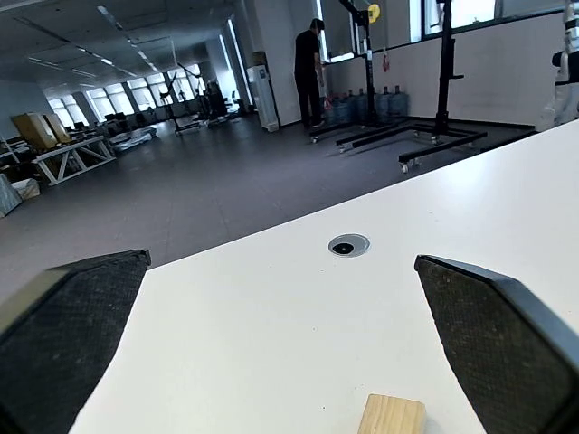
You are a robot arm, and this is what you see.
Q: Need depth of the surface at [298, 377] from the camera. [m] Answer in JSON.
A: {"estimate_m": 0.240}
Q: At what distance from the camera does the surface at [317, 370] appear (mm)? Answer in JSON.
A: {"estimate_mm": 241}
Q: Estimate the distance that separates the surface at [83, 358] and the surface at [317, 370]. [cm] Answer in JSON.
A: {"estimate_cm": 21.3}
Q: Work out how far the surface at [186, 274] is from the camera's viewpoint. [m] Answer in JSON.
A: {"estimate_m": 0.411}
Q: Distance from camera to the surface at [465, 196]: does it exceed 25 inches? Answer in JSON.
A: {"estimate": false}
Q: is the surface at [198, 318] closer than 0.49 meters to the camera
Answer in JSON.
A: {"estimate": true}
